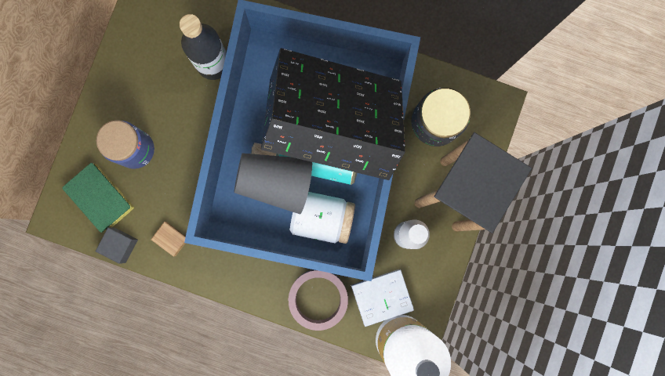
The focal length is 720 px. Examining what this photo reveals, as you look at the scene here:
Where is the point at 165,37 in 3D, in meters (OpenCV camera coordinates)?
(-0.296, -0.266, 1.281)

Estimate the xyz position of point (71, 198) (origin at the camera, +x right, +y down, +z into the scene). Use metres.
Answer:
(-0.442, 0.018, 1.227)

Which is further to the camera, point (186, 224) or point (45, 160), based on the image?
point (45, 160)

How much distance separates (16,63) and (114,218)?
0.322 meters

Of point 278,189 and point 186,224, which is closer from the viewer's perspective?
point 278,189

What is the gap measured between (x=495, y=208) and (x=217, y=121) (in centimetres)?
45.4

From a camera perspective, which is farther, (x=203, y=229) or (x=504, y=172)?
(x=203, y=229)

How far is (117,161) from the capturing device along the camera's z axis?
1.161 meters

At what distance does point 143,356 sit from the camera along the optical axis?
213.6 centimetres

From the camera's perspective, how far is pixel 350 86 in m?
1.103

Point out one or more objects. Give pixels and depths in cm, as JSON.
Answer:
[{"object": "bottle", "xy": [412, 234], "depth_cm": 112.3}, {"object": "jar", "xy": [324, 218], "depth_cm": 118.5}, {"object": "box", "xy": [382, 298], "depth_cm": 122.7}]

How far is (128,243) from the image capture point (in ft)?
3.967

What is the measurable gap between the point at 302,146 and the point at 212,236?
0.303 metres

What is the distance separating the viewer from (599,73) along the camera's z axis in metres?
2.224

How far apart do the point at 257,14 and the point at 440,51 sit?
2.005 ft

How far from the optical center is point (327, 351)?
2147mm

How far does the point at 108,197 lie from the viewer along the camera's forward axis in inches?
48.38

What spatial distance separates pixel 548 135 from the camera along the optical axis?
220.7cm
